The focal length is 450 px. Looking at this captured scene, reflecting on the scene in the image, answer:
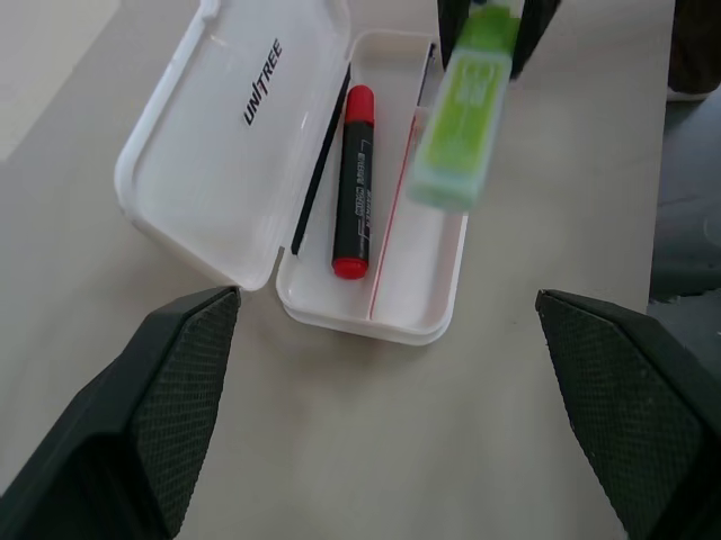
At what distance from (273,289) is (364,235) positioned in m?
0.057

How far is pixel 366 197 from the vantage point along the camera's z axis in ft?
0.771

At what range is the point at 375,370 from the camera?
0.688ft

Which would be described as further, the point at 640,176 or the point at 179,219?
the point at 640,176

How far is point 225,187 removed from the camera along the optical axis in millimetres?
193

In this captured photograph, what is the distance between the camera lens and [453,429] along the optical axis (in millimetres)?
194

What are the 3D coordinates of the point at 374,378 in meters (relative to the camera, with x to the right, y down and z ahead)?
(0.007, 0.050, 0.208)

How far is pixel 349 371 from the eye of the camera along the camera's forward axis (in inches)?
8.28

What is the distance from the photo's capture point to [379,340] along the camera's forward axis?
8.56 inches

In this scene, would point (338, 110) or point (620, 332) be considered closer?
point (620, 332)

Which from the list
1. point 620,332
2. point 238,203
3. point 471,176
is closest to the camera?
point 620,332

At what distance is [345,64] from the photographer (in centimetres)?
27.9

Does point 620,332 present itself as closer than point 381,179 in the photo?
Yes

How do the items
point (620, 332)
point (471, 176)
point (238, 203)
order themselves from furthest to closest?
1. point (238, 203)
2. point (471, 176)
3. point (620, 332)

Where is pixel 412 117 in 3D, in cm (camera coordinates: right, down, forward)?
(3.1, -9.3, 26.6)

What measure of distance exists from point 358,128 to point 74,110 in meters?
0.215

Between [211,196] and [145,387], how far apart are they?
0.451 ft

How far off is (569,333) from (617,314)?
1.2cm

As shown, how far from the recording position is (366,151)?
0.805ft

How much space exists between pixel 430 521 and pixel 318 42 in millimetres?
254

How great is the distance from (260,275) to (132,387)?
14.9cm

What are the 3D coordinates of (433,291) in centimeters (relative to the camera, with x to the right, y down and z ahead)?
(3.6, 1.0, 22.0)

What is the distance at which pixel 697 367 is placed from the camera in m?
0.065
